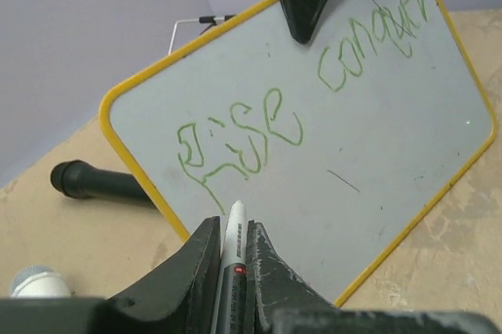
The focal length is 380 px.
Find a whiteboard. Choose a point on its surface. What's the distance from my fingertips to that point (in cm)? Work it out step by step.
Where the fingertips would meet: pixel (233, 234), depth ≈ 14.8 cm
Whiteboard: pixel (338, 134), depth ≈ 28.5 cm
Forward = object depth - fingertip depth = 28.5 - 14.8 = 13.7 cm
Right of the fingertips ≈ 7.1 cm
Down from the fingertips ≈ -5.2 cm
Straight-line distance = sqrt(forward^2 + right^2 + down^2) = sqrt(13.7^2 + 7.1^2 + (-5.2)^2) = 16.3 cm
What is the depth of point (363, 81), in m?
0.296
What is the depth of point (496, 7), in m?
0.579
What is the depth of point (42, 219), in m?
0.483
